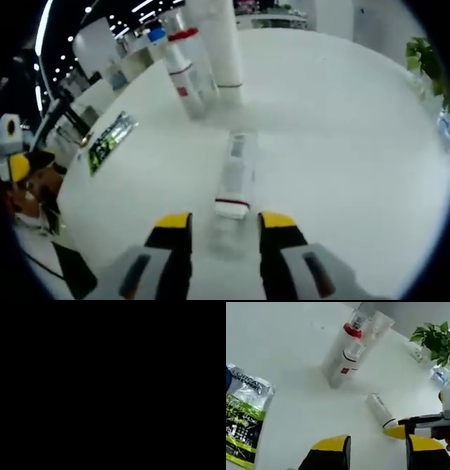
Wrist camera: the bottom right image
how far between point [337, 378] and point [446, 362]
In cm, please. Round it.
Straight line: 105 centimetres.
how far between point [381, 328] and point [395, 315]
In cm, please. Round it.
Straight line: 285 centimetres.
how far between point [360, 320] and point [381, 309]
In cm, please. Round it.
Straight line: 313 centimetres.
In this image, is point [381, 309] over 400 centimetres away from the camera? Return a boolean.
false
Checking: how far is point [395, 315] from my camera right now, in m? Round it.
Its depth is about 2.62 metres.
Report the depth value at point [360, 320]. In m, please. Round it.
About 0.28 metres from the camera.
